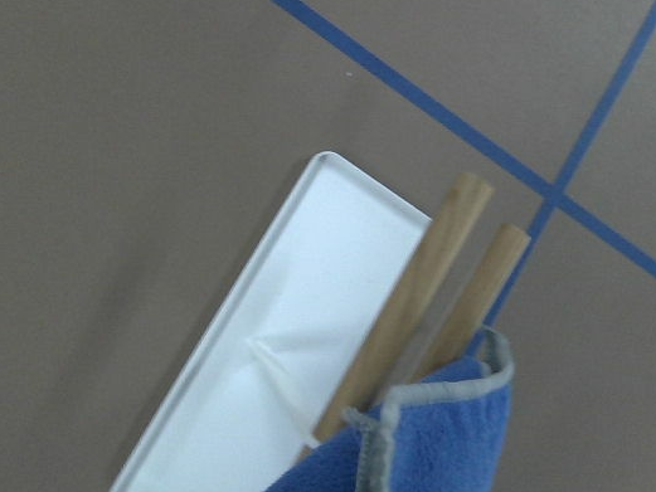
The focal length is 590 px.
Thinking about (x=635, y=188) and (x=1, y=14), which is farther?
(x=635, y=188)

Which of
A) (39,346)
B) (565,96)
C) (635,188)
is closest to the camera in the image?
(39,346)

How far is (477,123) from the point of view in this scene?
366 millimetres

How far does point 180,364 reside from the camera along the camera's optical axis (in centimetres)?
33.3

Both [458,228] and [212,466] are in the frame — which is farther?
[212,466]

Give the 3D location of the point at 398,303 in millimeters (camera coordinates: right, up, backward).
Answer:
(28, -23, -229)

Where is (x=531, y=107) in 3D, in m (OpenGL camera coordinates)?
(0.130, 0.089, -0.375)

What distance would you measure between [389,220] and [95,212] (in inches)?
6.62

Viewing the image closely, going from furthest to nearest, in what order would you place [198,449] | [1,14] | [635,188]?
[635,188], [198,449], [1,14]

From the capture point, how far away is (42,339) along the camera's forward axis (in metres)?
0.312

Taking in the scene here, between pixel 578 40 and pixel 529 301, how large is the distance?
173 mm

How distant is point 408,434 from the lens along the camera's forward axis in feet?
0.525

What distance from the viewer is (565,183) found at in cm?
39.0

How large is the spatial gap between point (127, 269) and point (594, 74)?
0.318 meters

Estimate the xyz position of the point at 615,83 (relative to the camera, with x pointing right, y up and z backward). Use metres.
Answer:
(0.190, 0.108, -0.389)

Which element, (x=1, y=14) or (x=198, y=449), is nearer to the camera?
(x=1, y=14)

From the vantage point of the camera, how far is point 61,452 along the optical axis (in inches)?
12.67

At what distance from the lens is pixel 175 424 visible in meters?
0.336

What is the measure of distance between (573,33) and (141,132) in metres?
0.276

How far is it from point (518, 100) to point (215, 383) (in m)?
0.255

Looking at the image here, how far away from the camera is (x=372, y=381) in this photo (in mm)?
230

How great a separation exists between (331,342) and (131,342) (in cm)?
11.6

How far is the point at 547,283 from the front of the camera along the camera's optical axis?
397 mm
